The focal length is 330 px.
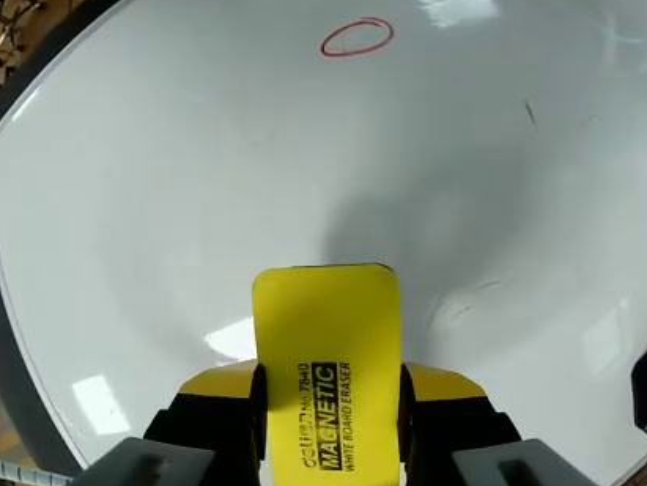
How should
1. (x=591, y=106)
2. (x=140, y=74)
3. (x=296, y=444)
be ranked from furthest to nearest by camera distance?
(x=140, y=74) → (x=591, y=106) → (x=296, y=444)

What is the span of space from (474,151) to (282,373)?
0.471 ft

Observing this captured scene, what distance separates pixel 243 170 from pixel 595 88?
23.6 centimetres

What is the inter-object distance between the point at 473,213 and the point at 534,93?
8.7cm

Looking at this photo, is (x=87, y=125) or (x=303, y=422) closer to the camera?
(x=303, y=422)

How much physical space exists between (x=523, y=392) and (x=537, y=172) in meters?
0.131

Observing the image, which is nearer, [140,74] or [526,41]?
[526,41]

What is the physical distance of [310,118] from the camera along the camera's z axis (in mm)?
169

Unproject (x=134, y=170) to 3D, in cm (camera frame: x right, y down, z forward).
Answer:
(-12.0, -4.4, 18.2)

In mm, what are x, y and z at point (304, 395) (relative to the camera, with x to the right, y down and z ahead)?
(-6, 48, 96)

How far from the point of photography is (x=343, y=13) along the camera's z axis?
16.6cm

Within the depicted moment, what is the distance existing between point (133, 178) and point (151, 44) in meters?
0.098

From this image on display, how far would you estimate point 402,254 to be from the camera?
6.53 inches

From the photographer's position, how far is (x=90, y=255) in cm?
18.8

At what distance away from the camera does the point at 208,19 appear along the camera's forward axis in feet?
0.576

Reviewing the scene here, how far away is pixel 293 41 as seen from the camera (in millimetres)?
169

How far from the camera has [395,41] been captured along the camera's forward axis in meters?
0.163

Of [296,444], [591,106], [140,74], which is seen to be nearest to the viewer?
[296,444]

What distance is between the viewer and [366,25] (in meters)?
0.164

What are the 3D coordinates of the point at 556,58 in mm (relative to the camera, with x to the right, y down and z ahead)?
(151, -117, 151)

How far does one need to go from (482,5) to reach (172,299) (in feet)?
0.882

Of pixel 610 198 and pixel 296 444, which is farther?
pixel 610 198

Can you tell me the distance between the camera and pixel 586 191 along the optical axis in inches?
5.98
